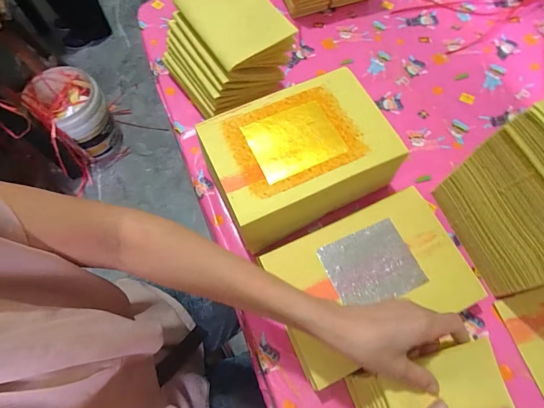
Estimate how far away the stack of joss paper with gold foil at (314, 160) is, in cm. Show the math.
Edge pixels: (220, 192), (382, 112)
Physical size ≈ 24.8 cm
Size in the image = √((382 − 220)² + (192 − 112)²) = 181 px
Focal length ≈ 340 px
Distance from the camera = focal length × physical size ÷ size in the image = 340 × 24.8 ÷ 181 = 46.6 cm
